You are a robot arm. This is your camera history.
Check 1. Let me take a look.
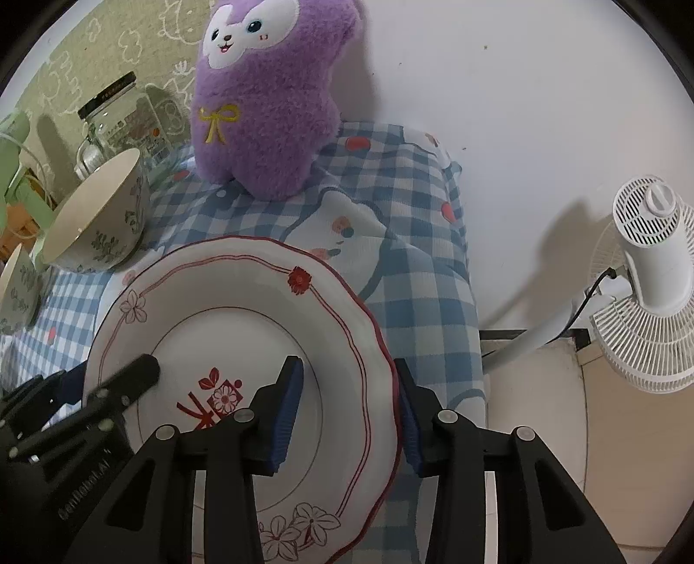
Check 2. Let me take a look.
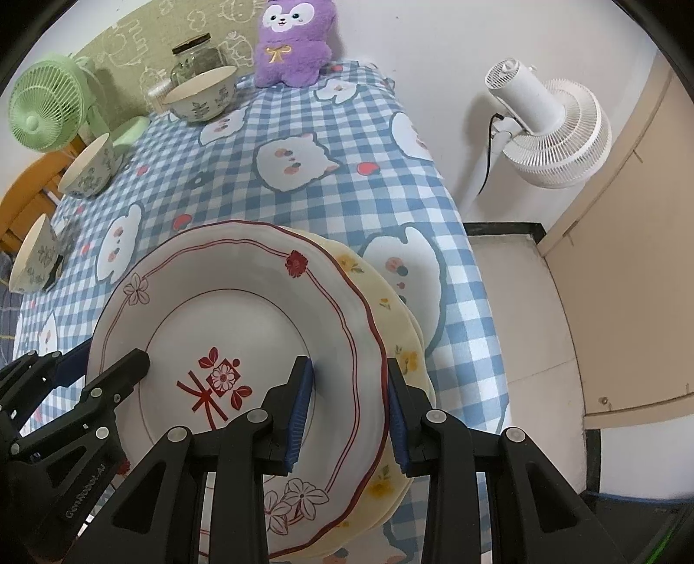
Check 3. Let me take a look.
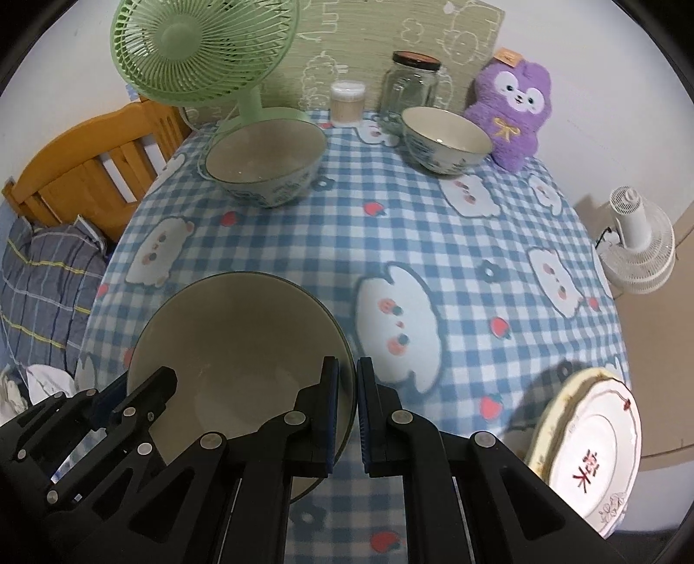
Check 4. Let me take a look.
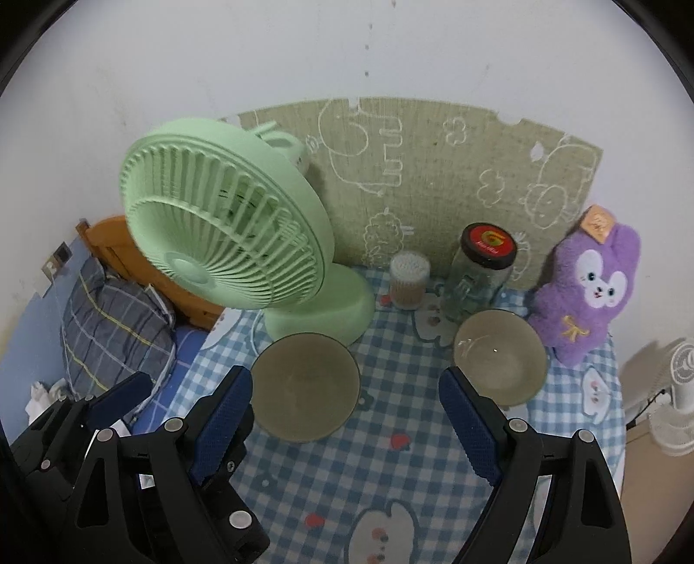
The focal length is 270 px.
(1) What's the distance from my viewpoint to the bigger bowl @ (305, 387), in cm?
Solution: 30.9 cm
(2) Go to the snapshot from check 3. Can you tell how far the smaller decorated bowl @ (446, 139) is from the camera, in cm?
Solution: 31.4 cm
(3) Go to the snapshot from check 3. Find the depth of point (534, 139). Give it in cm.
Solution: 29.6 cm
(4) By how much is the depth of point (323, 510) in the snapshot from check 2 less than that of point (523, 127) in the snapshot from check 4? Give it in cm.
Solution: 12.8 cm
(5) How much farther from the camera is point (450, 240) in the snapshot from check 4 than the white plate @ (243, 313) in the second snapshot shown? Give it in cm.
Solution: 22.9 cm
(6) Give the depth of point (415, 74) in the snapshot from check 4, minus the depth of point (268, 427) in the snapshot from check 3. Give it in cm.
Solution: 13.3 cm
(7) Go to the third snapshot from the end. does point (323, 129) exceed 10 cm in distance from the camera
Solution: Yes
